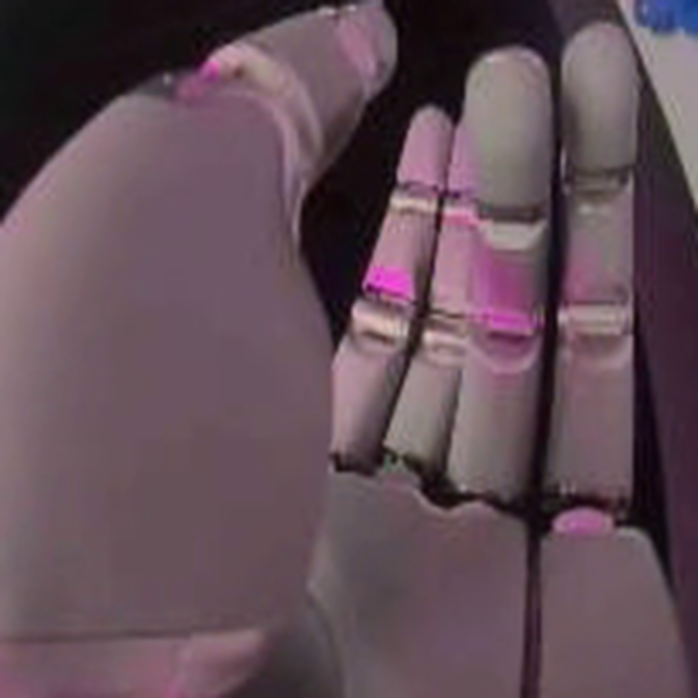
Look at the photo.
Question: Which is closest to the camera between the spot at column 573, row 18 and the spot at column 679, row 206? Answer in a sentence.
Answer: Comparing how far the spot at column 573, row 18 and the spot at column 679, row 206 are from the camera, the nearer is the spot at column 679, row 206.

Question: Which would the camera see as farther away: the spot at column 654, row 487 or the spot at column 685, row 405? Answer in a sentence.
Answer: Of the spot at column 654, row 487 and the spot at column 685, row 405, the more remote from the camera is the spot at column 654, row 487.

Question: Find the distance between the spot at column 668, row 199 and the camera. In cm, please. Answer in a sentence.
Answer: Relative to the camera, the spot at column 668, row 199 sits at a depth of 25 centimeters.

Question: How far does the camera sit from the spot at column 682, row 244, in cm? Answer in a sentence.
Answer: From where the picture was taken, the spot at column 682, row 244 is about 24 centimeters away.

